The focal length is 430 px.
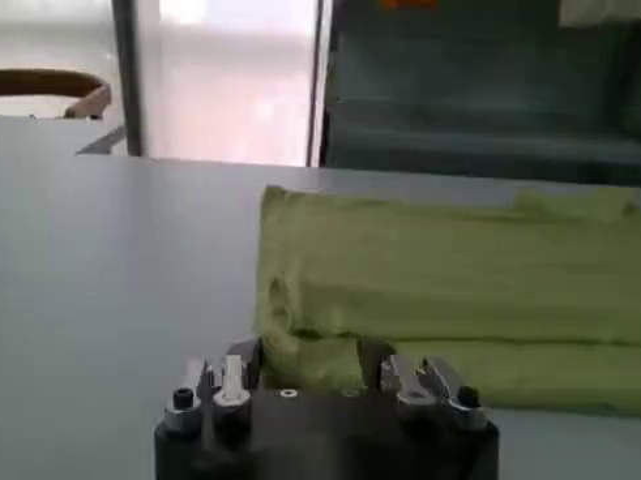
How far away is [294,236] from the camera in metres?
0.372

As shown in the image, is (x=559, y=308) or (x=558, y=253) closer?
(x=559, y=308)

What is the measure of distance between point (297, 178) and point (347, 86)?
0.969 m

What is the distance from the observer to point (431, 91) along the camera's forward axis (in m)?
1.410

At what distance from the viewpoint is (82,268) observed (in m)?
0.298

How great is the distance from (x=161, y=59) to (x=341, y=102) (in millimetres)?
700

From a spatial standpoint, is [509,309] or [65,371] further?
[509,309]

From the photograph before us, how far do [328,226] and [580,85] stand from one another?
4.570 feet

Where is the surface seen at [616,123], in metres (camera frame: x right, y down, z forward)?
(0.912, -0.361, 1.405)

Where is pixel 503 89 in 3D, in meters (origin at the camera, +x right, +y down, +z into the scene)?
(0.577, -0.479, 1.419)

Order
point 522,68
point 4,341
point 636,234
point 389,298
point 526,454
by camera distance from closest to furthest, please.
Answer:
point 526,454
point 4,341
point 389,298
point 636,234
point 522,68

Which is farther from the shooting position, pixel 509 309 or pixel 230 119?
pixel 230 119

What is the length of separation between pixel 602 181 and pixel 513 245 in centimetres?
134.7

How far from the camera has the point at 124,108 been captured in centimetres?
159.4

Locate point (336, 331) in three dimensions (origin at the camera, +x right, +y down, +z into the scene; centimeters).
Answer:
(0.9, 5.5, 26.0)

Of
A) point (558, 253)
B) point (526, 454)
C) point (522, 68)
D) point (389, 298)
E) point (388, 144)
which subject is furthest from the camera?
point (522, 68)

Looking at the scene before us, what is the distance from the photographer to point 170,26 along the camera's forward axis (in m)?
1.487

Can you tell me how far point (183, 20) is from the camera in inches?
58.27

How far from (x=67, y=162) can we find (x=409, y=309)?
451 millimetres

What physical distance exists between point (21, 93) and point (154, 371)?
67.25 inches

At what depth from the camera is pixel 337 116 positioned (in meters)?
1.192

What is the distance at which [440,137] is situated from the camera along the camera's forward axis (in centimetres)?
109.6

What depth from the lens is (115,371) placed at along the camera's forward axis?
8.45 inches
